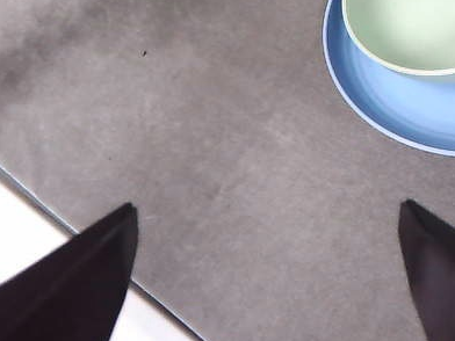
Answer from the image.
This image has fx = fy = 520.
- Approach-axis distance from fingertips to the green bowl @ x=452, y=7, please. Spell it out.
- Twenty-seven centimetres.
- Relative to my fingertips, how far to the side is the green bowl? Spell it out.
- Right by thirteen centimetres.
